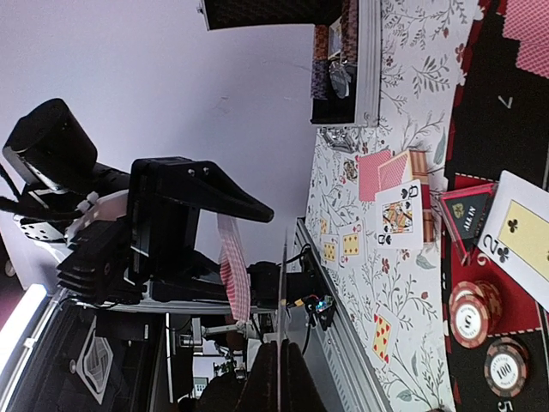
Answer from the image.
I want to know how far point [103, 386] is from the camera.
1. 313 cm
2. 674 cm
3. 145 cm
1
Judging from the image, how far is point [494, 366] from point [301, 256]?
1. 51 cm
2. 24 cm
1
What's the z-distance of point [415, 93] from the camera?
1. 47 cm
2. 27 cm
2
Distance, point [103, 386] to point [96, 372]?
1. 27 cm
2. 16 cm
1
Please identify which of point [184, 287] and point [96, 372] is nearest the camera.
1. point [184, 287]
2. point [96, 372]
1
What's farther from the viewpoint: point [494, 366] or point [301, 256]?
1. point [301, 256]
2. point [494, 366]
1
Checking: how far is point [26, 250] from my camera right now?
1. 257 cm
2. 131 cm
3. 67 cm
3
